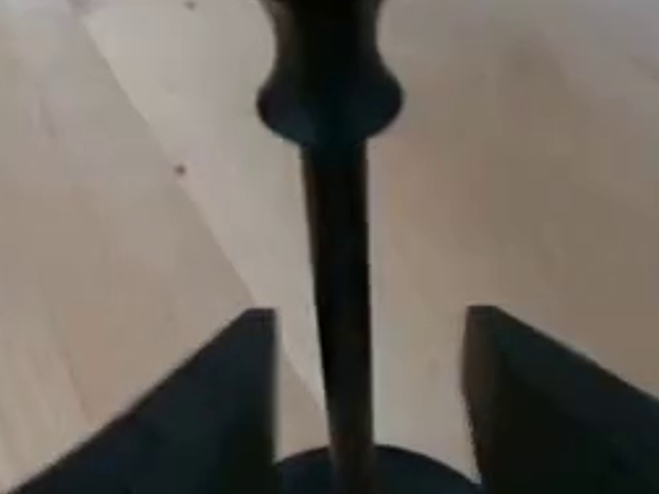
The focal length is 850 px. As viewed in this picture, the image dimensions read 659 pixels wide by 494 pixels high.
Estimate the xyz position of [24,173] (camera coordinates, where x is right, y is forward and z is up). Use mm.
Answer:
(-90, 242, 22)

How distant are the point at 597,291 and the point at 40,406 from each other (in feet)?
0.438

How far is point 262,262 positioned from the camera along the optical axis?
216 mm

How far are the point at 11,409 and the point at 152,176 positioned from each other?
0.078 m

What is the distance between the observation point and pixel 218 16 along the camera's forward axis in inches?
11.39

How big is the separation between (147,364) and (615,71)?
166 mm

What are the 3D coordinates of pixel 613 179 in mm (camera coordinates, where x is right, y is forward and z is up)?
(76, 230, 19)

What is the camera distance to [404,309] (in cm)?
20.5

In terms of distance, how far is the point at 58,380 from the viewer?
19.5cm

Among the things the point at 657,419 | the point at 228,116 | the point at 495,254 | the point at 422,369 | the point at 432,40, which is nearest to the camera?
the point at 657,419

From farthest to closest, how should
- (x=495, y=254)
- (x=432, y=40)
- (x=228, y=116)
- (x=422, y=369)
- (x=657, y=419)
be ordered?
(x=432, y=40)
(x=228, y=116)
(x=495, y=254)
(x=422, y=369)
(x=657, y=419)

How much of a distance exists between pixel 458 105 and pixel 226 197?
76mm

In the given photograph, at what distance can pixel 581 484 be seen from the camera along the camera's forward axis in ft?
0.244

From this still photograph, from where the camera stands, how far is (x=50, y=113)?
0.849 feet

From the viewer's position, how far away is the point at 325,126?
0.201 feet

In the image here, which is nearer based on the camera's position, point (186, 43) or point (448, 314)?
point (448, 314)

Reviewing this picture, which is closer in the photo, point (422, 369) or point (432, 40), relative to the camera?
point (422, 369)

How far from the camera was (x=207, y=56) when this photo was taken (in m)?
0.275

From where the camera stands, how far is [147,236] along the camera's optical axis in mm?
224

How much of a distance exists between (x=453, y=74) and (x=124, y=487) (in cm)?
22.1

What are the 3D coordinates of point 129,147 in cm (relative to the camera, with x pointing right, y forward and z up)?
(-6.0, 24.7, 3.0)

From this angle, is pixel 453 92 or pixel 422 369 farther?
pixel 453 92

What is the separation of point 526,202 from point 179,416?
0.168m
